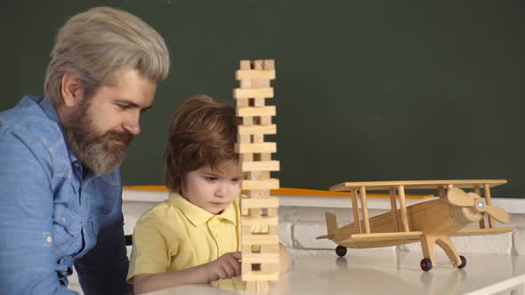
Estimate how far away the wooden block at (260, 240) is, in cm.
241.8
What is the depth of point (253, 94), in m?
2.408
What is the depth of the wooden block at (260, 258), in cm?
242.0
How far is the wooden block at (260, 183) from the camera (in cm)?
241.1
